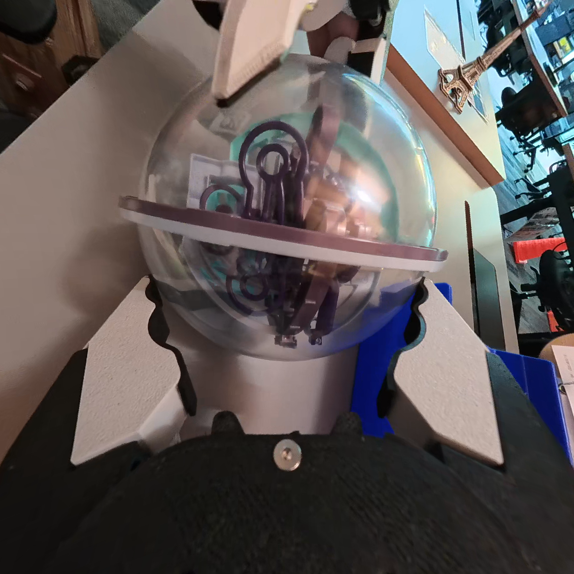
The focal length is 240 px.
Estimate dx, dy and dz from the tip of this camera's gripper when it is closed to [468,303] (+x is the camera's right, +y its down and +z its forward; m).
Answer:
(0.321, 0.044, 0.272)

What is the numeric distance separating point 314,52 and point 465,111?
0.67 m

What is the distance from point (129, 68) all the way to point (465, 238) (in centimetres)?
57.6

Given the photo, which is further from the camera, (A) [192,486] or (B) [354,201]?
(B) [354,201]

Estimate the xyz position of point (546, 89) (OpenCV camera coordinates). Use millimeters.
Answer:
(2467, -1881, 2290)

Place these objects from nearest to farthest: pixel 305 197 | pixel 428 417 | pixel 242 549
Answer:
pixel 242 549 < pixel 428 417 < pixel 305 197

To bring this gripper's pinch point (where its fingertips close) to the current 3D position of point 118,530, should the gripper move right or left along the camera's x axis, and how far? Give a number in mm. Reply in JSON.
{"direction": "left", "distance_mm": 28}

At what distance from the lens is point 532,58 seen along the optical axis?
2059 mm

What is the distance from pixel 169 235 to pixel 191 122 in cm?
4.4

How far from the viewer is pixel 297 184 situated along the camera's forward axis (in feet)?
0.28

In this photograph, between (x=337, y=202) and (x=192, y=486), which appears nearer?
(x=192, y=486)

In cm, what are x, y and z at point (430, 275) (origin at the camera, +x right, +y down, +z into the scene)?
(22.7, -1.8, 38.0)

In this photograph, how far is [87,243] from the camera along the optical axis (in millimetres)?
162

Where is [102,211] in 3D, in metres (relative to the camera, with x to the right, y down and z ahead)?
(-0.131, -0.053, 0.170)

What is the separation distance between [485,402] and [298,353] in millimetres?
67

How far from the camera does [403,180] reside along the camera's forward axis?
0.313 ft

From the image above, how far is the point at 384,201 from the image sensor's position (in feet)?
0.30

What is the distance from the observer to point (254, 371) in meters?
0.20

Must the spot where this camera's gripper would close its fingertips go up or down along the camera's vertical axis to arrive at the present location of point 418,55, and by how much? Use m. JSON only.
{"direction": "up", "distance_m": 0.488}

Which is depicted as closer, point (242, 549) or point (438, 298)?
point (242, 549)

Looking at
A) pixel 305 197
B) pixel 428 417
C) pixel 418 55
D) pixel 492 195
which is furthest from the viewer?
pixel 492 195

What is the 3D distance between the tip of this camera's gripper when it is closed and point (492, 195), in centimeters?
77.3

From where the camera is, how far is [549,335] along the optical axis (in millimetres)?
1487

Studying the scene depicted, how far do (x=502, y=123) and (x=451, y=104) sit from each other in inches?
126.29

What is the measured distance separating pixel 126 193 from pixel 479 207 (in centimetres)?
70.4

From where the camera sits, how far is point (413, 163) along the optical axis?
9.9cm

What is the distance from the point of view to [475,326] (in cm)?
42.4
